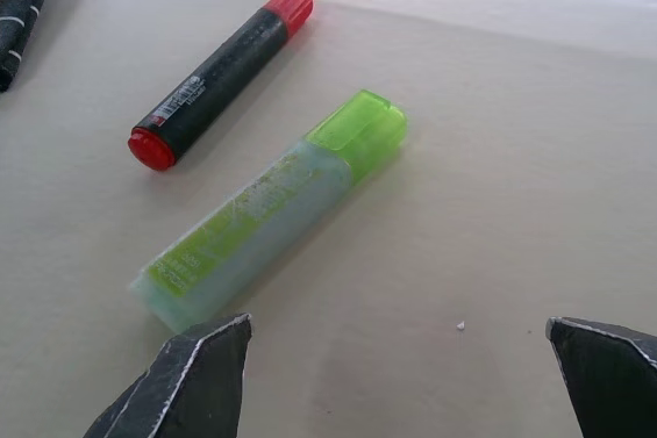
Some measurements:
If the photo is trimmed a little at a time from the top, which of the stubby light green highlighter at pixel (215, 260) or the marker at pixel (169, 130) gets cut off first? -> the marker
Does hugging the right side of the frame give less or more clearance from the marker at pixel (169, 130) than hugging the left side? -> more
